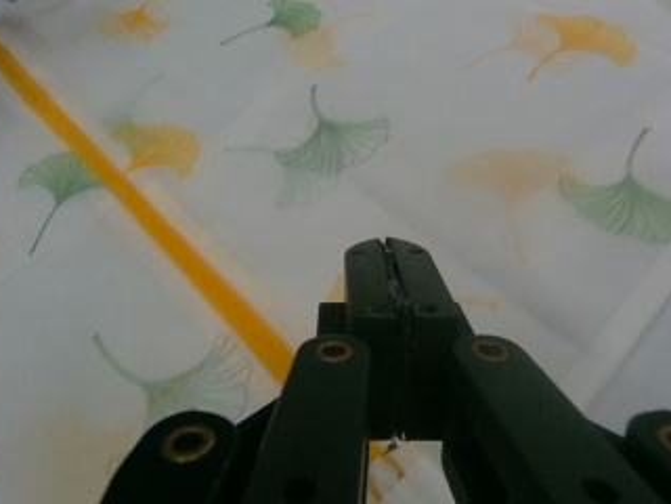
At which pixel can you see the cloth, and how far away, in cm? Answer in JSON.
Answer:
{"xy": [489, 135], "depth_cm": 20.8}

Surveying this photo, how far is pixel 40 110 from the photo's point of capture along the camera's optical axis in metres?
0.257

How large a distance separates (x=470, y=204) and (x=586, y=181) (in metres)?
0.049

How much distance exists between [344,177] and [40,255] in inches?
5.50

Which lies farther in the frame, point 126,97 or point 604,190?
point 126,97

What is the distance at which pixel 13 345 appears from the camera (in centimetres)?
18.3

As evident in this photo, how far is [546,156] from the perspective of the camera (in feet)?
0.648

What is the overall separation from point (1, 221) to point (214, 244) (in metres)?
0.110

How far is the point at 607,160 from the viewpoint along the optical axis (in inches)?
7.58

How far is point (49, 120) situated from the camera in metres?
0.251

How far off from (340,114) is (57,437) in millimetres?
180

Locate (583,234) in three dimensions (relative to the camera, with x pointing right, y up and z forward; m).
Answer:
(0.097, 0.007, 0.175)

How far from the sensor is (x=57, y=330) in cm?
18.4

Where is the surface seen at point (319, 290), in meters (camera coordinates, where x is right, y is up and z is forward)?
(-0.006, -0.015, 0.178)

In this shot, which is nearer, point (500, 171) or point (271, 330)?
point (271, 330)

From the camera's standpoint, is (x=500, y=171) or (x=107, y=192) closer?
(x=500, y=171)

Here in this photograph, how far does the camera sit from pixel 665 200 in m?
0.179

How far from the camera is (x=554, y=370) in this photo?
0.495 feet
